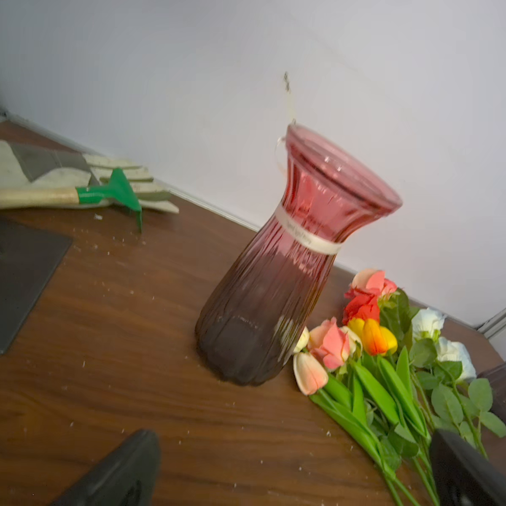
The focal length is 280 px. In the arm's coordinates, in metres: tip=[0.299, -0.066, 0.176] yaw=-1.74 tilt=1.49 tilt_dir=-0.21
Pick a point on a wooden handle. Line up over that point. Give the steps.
Wooden handle: at (5, 197)
Going straight down, the gripper lands: below the picture
Offset right in the picture: about -0.252 m
Offset up in the picture: about 0.227 m
Picture right, in the arm's axes = (cos(yaw), sin(yaw)) = (cos(-1.74), sin(-1.74)) = (-0.168, -0.986)
Picture up, in the arm's axes = (-sin(yaw), cos(yaw)) = (0.986, -0.168)
Move = offset right * picture right + offset up * picture up = -0.252 * (-0.168, -0.986) + 0.227 * (0.986, -0.168) = (0.266, 0.210) m
Goal = tip + move = (0.299, -0.066) + (0.266, 0.210) = (0.565, 0.144) m
Length of the move = sqrt(0.266^2 + 0.210^2) = 0.339 m
Lined up before the move (within 0.02 m)? 0.339 >= 0.02, so no
